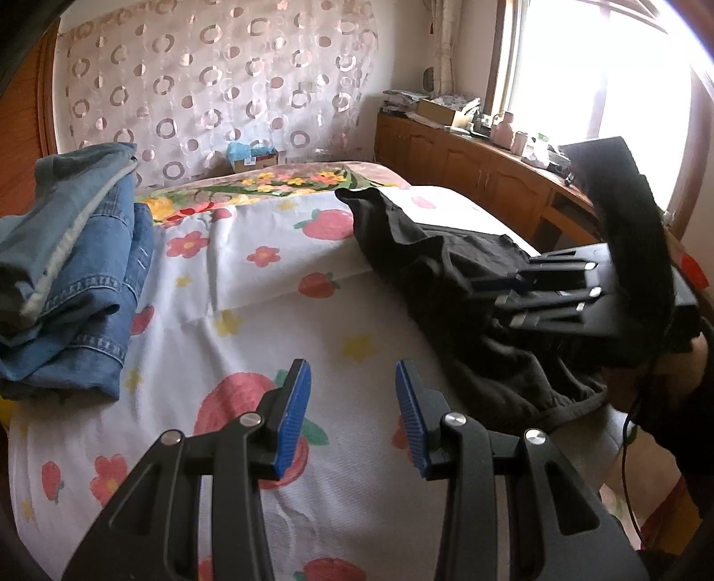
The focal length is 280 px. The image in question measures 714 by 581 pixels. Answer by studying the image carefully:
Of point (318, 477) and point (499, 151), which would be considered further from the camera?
point (499, 151)

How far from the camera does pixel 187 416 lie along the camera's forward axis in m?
0.139

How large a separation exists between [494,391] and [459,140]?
1594 millimetres

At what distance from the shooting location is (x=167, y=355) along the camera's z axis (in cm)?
16.8

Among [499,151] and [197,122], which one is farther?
[197,122]

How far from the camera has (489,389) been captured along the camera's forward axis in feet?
0.491

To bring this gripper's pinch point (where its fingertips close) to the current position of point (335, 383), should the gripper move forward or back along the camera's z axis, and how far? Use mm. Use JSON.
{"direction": "forward", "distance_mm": 43}

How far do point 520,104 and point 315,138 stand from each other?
1.496m

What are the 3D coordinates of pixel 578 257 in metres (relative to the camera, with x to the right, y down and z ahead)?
(0.170, -0.030, 0.156)

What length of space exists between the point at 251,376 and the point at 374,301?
0.385 ft

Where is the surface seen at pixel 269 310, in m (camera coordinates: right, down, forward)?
(-0.069, 0.011, 0.213)

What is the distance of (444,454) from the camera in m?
0.066

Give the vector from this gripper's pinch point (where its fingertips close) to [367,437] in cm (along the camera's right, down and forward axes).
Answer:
(0.8, 4.8, 1.7)

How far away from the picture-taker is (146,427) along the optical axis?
12.5 centimetres

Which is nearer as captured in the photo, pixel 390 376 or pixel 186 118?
pixel 390 376

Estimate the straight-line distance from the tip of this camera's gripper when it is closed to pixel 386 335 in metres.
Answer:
0.080

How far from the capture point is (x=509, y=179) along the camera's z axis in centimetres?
112.6

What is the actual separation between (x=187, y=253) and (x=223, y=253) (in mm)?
46

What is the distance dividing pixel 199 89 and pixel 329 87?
893 mm

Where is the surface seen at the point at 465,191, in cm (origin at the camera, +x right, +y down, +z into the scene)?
(64.0, -60.9, 141.9)

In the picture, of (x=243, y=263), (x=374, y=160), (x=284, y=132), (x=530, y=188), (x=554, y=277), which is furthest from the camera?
(x=374, y=160)

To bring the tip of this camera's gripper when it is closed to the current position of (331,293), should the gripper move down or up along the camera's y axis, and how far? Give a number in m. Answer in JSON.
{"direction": "up", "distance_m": 0.038}

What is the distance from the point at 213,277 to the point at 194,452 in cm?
20.4

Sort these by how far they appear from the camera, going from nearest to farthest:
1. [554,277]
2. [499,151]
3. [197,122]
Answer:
[554,277], [499,151], [197,122]

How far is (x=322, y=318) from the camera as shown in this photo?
0.698ft

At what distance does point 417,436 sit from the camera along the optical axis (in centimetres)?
7.6

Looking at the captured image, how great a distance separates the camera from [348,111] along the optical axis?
168.3 cm
